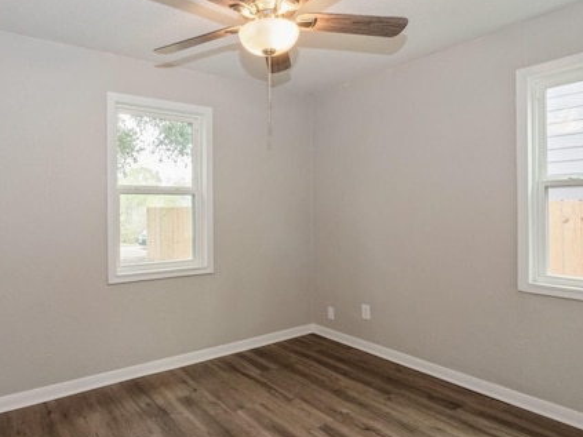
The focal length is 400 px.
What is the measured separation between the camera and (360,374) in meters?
3.41

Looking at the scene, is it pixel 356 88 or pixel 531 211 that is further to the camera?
pixel 356 88

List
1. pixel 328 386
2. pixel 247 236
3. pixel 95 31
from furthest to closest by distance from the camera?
pixel 247 236 → pixel 328 386 → pixel 95 31

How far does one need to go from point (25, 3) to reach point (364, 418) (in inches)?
131

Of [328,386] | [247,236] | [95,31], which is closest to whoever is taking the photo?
[95,31]

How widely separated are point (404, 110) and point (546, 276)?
1.61 m

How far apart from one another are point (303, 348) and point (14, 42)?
11.5ft

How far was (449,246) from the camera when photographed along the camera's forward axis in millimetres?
3361

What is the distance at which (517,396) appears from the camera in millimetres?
3014

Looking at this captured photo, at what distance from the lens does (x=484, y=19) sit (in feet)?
9.19

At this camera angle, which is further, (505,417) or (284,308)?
(284,308)

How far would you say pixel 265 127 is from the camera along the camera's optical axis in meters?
3.99

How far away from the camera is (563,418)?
2.83m

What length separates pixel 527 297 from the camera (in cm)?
297

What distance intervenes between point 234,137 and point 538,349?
9.21 ft

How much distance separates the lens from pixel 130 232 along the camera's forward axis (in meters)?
3.19

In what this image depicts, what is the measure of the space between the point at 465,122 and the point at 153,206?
256cm

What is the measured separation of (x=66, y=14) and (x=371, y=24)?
1849 millimetres

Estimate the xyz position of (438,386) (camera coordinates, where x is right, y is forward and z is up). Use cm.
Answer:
(107, 326, -125)

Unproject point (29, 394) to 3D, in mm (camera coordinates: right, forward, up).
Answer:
(-1839, 2614, -1237)

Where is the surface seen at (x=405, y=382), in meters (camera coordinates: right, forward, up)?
(0.84, 3.31, -1.25)

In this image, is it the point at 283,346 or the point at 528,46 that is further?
the point at 283,346

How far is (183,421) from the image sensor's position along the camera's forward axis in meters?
2.56
